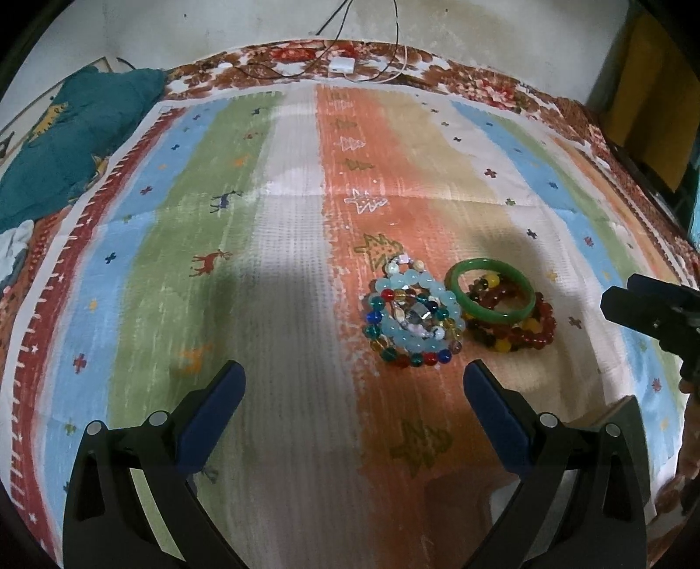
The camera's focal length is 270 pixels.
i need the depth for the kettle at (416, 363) I'd need a view that shows the kettle, and this one doesn't.
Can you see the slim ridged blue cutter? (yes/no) no
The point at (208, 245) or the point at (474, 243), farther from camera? The point at (474, 243) is further.
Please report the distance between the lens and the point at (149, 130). 353 mm, roughly.
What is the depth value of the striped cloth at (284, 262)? The camera is 204 mm from the striped cloth at (284, 262).
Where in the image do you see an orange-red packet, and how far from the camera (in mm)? I can't answer that: there isn't an orange-red packet in the photo.
